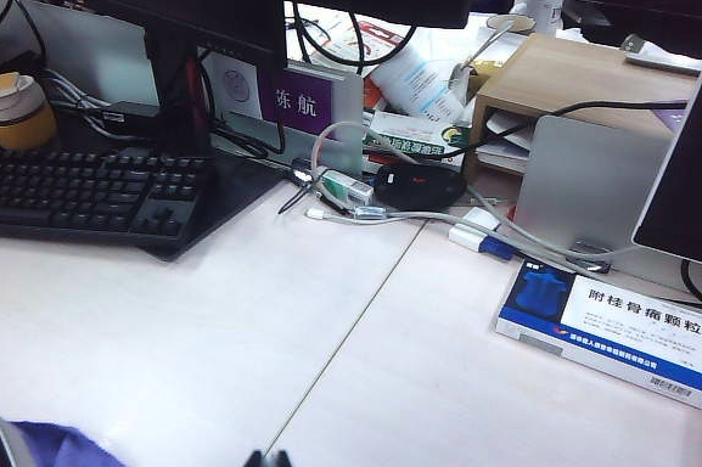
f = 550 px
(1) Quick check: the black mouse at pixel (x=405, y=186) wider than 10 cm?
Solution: No
